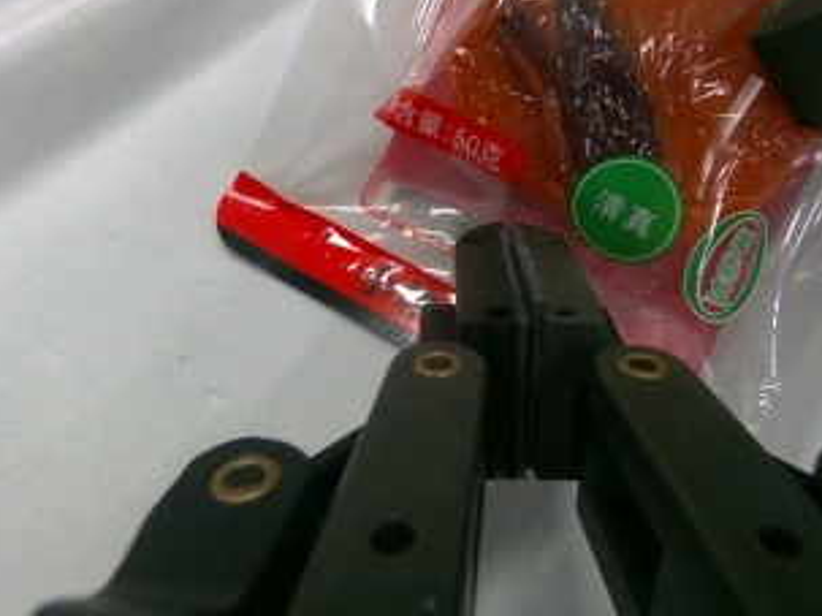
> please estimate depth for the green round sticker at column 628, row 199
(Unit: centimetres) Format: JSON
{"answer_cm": 9.6}
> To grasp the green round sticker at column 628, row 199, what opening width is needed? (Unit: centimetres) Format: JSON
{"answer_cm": 1.7}
